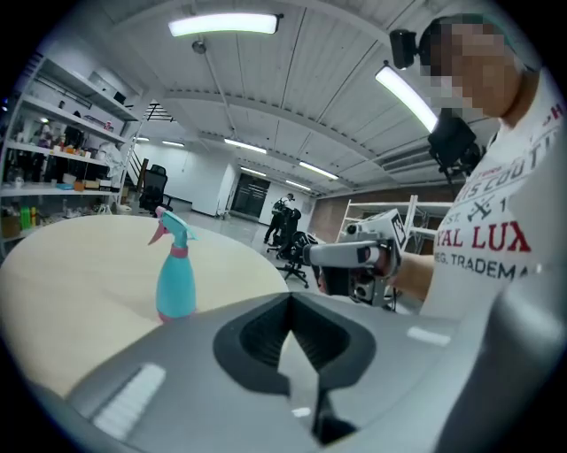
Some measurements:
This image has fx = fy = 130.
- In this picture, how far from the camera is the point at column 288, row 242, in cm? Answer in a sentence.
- The point at column 288, row 242 lies at roughly 209.7 cm from the camera.
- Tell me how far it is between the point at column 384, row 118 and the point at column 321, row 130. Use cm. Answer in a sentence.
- The direct distance between the point at column 384, row 118 and the point at column 321, row 130 works out to 117.2 cm.
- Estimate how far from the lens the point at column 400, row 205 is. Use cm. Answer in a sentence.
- The point at column 400, row 205 has a depth from the camera of 206.7 cm.
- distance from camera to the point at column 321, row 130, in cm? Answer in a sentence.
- Looking through the camera, the point at column 321, row 130 is about 221.9 cm away.
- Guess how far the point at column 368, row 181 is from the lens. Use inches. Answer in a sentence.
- Looking through the camera, the point at column 368, row 181 is about 155.4 in away.
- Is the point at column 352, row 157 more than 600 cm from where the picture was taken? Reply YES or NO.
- NO
